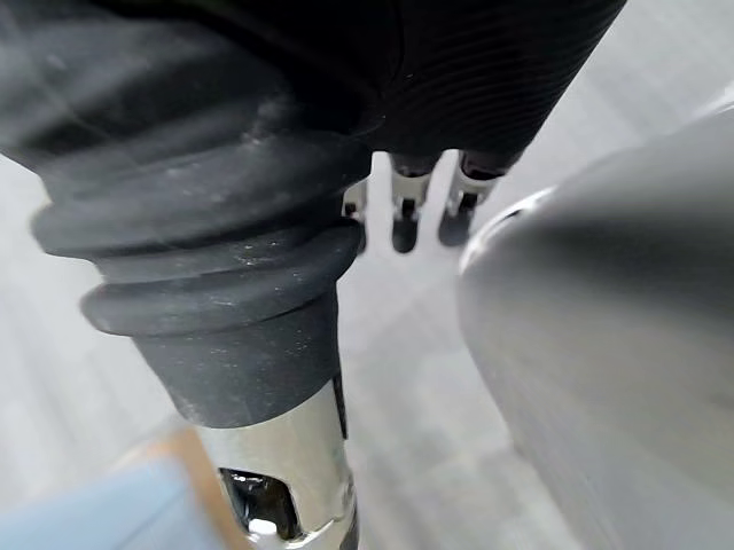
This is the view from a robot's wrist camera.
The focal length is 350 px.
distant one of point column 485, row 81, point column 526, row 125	point column 526, row 125
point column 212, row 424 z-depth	7 centimetres
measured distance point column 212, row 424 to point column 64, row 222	4 centimetres
